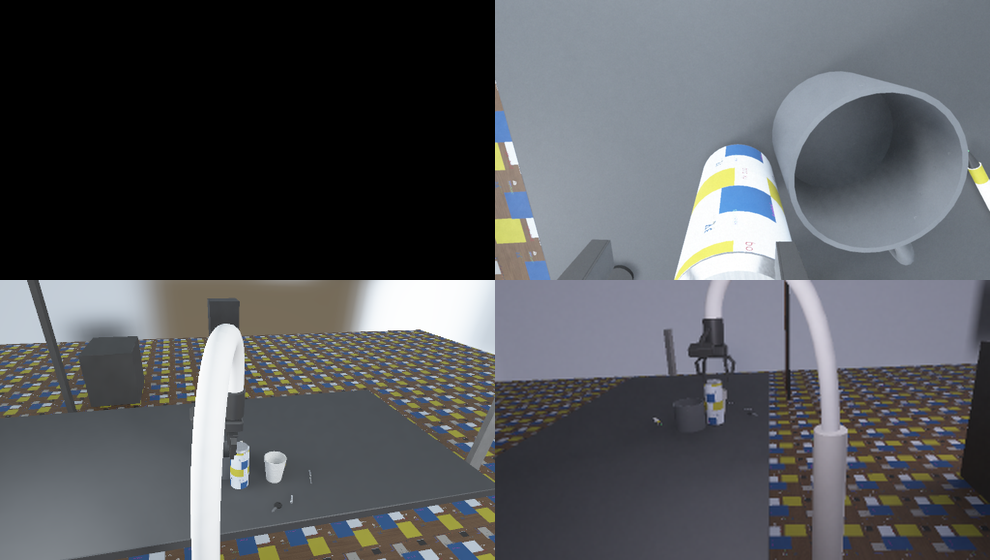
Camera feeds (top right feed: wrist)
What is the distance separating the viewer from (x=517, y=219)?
1071 millimetres

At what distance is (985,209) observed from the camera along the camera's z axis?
0.26 metres

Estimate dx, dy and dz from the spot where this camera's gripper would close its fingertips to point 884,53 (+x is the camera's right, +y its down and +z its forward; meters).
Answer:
(0.115, -0.099, 0.109)

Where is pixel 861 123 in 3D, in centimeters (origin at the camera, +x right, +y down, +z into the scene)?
(8.6, -1.2, 23.0)

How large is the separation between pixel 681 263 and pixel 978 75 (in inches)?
9.24

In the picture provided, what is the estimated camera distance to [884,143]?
0.23m

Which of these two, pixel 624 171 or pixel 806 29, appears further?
pixel 624 171

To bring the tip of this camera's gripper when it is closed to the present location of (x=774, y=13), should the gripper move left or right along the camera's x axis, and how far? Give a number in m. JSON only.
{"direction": "right", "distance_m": 0.038}

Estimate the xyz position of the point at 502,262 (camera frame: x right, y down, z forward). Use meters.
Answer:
(-0.841, 0.429, 1.120)

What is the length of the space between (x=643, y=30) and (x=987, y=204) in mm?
288

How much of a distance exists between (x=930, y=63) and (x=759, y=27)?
12.2cm

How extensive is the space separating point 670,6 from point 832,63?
11.6 centimetres

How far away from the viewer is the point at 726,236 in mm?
123

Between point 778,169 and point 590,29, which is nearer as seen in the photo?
point 590,29

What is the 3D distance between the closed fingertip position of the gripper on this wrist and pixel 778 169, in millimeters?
141

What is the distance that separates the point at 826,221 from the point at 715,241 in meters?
0.09

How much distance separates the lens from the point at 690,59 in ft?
0.72

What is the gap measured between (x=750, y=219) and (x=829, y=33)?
14.3cm

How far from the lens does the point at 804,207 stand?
0.19m

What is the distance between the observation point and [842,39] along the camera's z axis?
0.22 m

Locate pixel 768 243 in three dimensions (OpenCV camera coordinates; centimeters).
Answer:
(1.0, 4.0, 12.2)

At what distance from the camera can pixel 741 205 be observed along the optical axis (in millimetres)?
145

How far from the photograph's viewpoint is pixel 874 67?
222 mm
